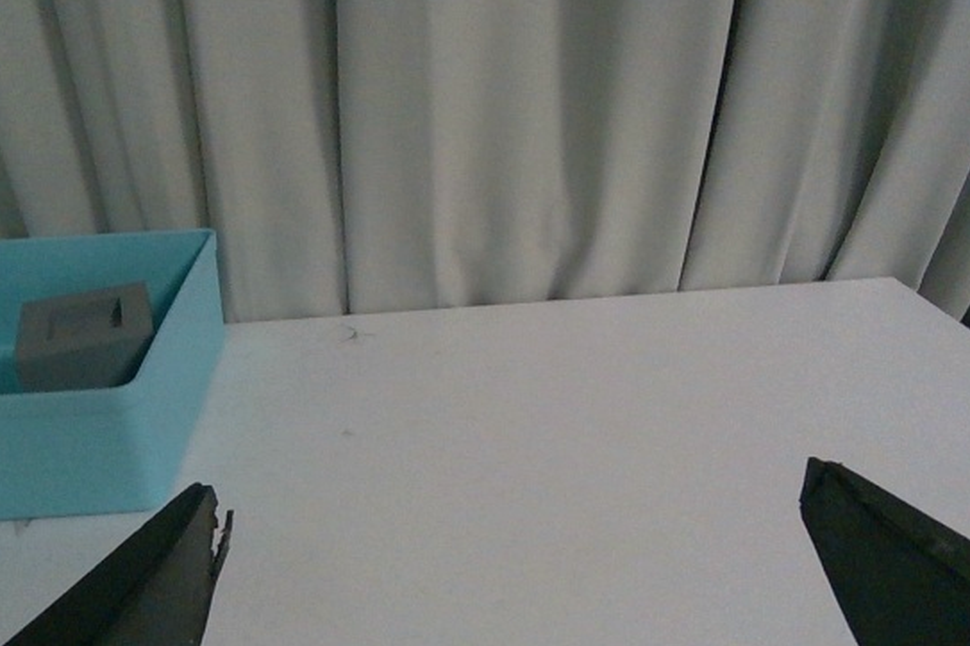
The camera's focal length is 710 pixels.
Q1. Measure the sideways offset of the box at (4,454) from the jaws.
A1. Left by 0.258 meters

Q2. In the direction the gripper is pointing, how far off is the box at (4,454)?
A2. Roughly 0.248 meters

